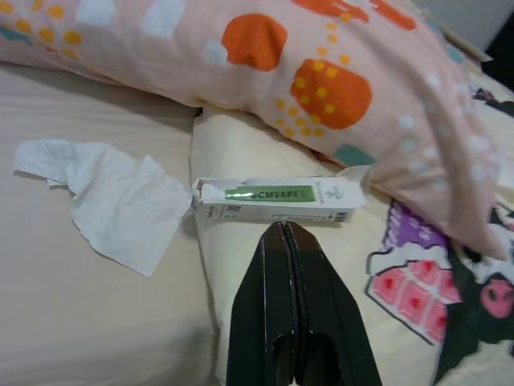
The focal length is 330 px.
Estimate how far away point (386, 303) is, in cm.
27.5
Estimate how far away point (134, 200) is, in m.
0.296
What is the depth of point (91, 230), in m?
0.278
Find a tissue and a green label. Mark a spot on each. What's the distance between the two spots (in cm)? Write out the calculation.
Tissue: at (112, 198), depth ≈ 29.6 cm
Green label: at (276, 199), depth ≈ 27.3 cm
Difference across the image ≈ 14.6 cm
Depth difference = 29.6 − 27.3 = 2.3 cm
Total distance = √(difference across the image² + depth difference²) = √(14.6² + 2.3²) = 14.8 cm
